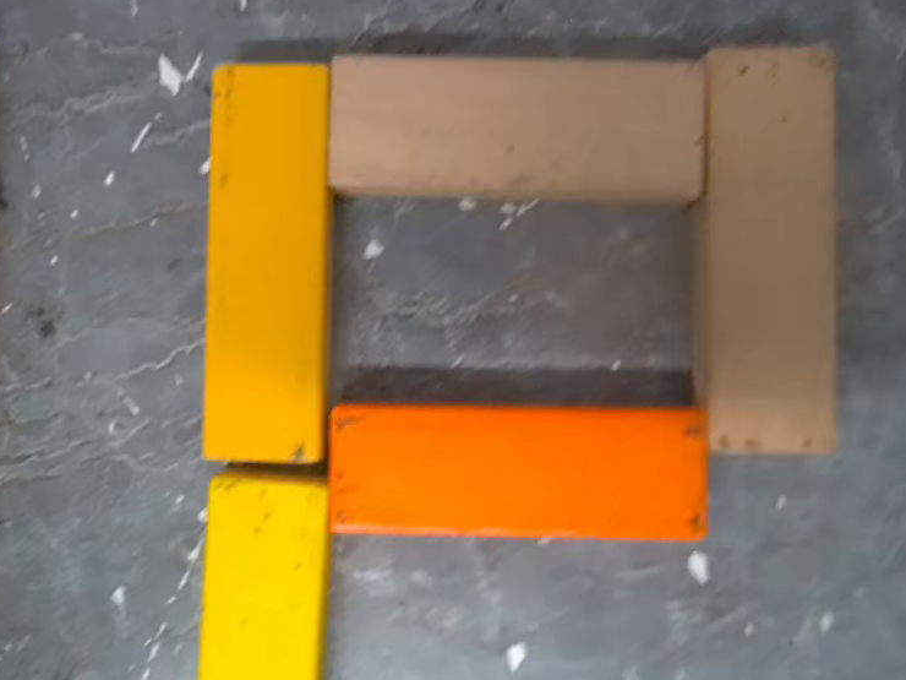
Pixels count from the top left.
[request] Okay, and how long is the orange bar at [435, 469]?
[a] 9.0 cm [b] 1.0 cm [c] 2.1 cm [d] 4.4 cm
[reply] a
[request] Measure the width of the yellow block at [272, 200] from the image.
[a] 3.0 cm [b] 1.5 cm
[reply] a
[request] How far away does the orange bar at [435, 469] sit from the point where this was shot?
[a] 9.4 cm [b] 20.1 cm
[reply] b
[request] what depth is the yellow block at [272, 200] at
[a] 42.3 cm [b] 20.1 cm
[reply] b
